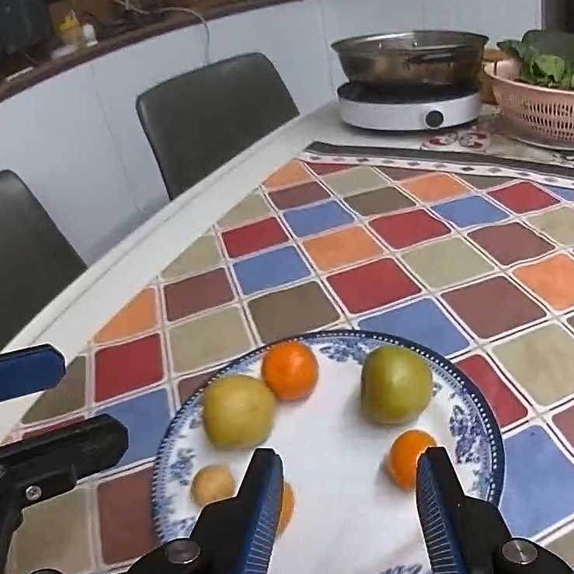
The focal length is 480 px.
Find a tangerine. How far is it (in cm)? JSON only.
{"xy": [287, 367], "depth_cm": 31.2}
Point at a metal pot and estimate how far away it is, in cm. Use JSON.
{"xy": [421, 55], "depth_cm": 59.2}
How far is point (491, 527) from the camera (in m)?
0.09
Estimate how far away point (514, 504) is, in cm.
25.4
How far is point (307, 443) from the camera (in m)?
0.30
